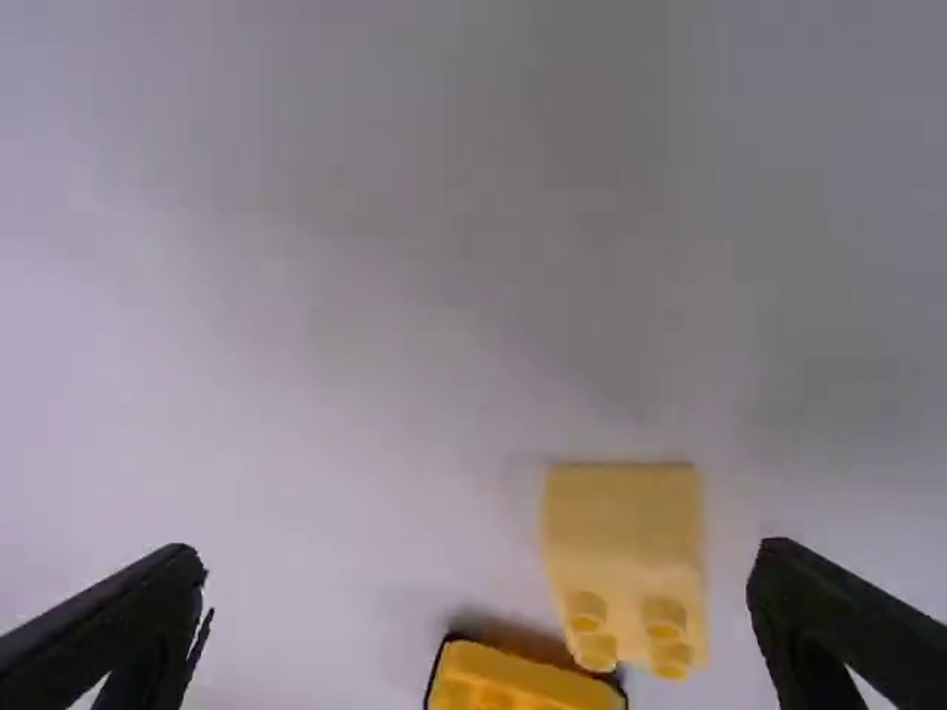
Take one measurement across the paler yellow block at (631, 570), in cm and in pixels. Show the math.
Real size ≈ 3.2 cm
Endpoints: (547, 573), (701, 569)
Size in pixels = √((701 − 547)² + (573 − 569)²) = 154 px
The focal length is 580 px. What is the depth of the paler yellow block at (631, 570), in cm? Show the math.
Distance = focal length × real size / size in pixels = 580 × 3.2 / 154 = 12.1 cm
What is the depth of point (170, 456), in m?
0.18
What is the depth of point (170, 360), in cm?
14.8
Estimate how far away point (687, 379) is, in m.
0.11
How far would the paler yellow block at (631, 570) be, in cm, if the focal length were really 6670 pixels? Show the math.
Distance = focal length × real size / size in pixels = 6670 × 3.2 / 154 = 138.6 cm
